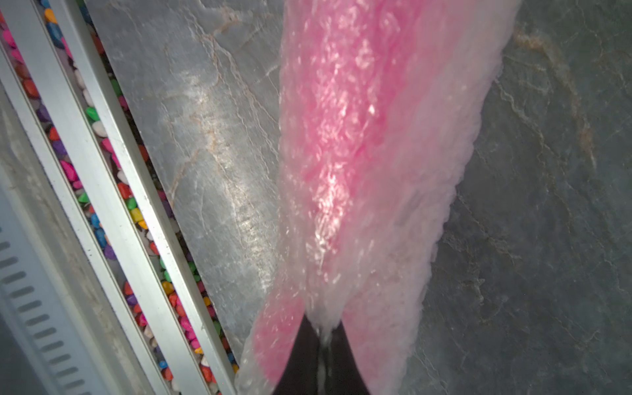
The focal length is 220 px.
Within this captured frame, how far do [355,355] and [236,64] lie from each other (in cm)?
17.1

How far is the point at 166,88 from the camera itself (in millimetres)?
144

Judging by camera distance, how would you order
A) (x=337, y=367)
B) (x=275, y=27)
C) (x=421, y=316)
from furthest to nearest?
(x=421, y=316) → (x=275, y=27) → (x=337, y=367)

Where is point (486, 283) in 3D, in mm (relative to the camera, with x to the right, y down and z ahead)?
(131, 66, 171)

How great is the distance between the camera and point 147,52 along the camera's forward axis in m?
0.141

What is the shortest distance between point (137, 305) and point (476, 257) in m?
0.261

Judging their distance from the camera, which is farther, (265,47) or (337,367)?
(265,47)

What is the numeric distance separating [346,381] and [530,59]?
0.691 feet

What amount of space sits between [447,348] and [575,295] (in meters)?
0.108

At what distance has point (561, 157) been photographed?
0.526 feet

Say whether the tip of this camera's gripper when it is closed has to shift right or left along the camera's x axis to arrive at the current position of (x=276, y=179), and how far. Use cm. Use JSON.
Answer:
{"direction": "left", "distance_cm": 2.9}

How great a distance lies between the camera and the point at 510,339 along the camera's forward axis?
0.179 metres

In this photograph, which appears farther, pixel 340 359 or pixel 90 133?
pixel 90 133

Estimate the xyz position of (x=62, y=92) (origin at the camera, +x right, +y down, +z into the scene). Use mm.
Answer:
(-167, -61, 144)

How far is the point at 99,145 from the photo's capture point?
5.92 inches

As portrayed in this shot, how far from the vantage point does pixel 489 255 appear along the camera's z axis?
0.168 metres

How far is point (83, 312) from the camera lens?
6.44 inches

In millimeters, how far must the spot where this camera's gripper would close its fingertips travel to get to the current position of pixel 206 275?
104

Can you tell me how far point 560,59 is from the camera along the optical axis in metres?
0.151

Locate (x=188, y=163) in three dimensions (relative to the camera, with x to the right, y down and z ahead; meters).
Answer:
(-0.087, -0.019, 0.150)

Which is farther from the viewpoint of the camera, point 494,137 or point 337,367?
point 494,137

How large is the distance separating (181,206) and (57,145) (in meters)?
0.090

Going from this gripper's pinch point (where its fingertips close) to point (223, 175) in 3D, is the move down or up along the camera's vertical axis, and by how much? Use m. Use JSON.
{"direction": "up", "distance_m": 0.061}

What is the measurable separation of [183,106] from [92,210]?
0.098 m

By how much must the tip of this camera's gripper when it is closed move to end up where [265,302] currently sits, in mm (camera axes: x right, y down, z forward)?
(-40, 26, 70)

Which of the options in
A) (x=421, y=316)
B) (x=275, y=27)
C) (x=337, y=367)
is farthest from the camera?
(x=421, y=316)

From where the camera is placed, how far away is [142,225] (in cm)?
16.1
